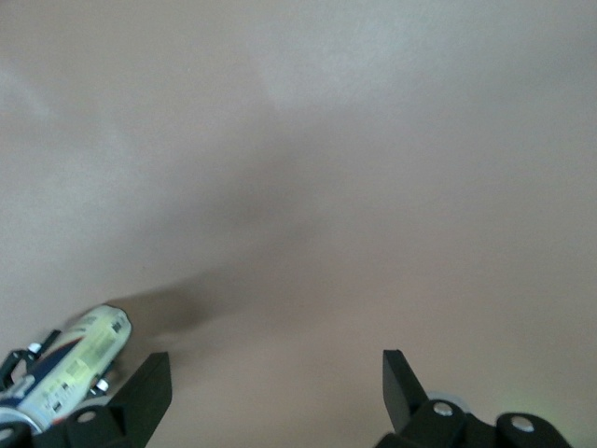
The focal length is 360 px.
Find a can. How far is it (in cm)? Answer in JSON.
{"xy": [57, 383], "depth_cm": 41.5}
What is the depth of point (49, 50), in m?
0.45
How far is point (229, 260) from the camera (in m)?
0.54
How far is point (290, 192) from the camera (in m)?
0.50
